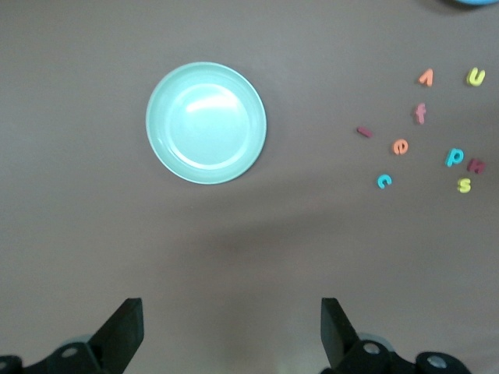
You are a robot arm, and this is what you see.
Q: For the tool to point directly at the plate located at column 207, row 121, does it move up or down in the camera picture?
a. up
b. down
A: a. up
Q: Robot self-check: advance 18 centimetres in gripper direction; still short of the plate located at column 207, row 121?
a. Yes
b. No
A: a. Yes
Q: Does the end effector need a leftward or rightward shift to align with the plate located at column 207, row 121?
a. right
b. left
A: b. left
